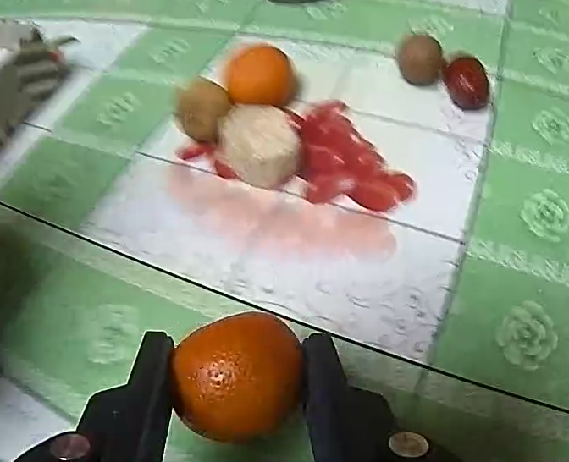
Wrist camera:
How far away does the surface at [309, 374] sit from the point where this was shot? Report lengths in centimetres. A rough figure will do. 10 cm
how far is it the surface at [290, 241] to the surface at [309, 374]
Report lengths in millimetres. 79 mm
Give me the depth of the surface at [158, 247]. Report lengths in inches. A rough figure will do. 7 in
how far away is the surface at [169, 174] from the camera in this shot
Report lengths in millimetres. 205 mm
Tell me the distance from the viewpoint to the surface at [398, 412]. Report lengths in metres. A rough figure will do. 0.14 m
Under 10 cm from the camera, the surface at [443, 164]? No
